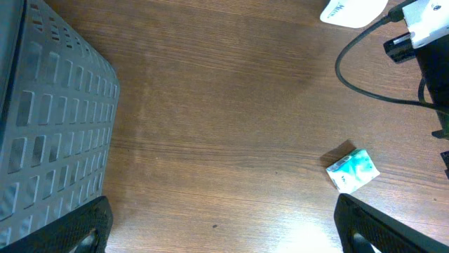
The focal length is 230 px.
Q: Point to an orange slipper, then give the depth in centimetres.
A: not in frame
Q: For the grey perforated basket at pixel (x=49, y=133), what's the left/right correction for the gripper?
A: left: 16.4 cm
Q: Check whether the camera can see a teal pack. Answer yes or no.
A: yes
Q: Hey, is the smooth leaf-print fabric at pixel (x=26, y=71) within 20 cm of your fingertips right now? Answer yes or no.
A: no smooth leaf-print fabric in this image
